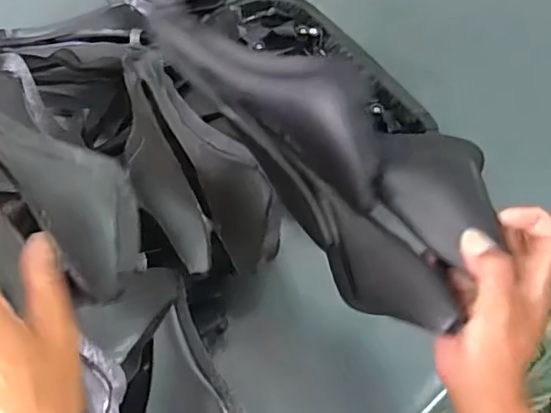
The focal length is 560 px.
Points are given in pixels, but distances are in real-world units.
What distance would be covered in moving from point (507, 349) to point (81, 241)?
27.4cm

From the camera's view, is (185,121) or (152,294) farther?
(185,121)

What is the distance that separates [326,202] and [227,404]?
0.16 m

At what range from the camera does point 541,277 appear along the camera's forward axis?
1.236 ft

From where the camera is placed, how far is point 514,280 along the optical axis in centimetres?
37.4

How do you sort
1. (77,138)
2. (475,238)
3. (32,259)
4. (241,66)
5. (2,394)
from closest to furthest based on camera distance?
(2,394) → (32,259) → (475,238) → (241,66) → (77,138)

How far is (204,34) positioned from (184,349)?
238mm

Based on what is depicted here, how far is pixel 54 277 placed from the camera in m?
0.28

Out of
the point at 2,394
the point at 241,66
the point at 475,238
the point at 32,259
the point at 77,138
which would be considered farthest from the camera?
the point at 77,138

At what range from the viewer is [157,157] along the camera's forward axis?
44.4 centimetres

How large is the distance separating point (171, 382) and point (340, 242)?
161mm

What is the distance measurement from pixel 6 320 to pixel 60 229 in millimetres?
119

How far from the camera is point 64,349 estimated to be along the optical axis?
26.0cm

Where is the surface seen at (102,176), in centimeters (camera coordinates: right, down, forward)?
(-12.3, -2.2, 38.9)

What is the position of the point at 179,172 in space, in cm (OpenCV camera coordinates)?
(-7.8, -2.7, 44.9)

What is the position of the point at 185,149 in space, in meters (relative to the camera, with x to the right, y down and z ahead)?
(-0.080, -0.050, 0.490)

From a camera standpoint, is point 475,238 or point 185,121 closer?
point 475,238

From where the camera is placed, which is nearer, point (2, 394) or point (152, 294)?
point (2, 394)

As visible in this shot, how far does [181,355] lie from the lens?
0.41 meters

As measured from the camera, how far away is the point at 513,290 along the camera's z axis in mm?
366

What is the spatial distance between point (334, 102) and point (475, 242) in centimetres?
12.6

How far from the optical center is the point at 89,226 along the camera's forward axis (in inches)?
14.46

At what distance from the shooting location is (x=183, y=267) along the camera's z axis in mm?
407
